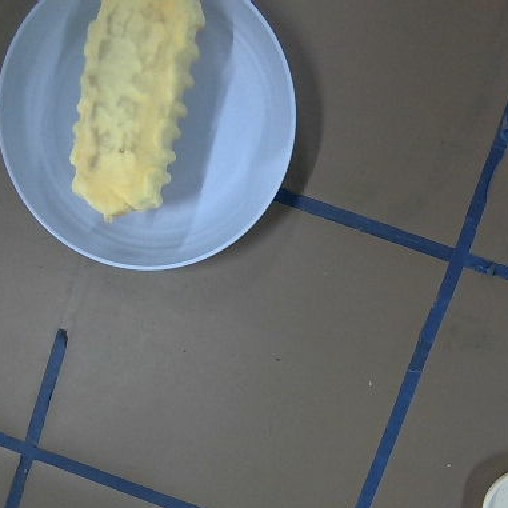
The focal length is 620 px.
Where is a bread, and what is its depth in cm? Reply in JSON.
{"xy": [136, 99], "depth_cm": 37.9}
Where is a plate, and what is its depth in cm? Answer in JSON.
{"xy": [235, 132], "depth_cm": 42.1}
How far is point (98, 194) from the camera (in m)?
0.395
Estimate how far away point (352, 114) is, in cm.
42.0
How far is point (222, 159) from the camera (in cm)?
42.4
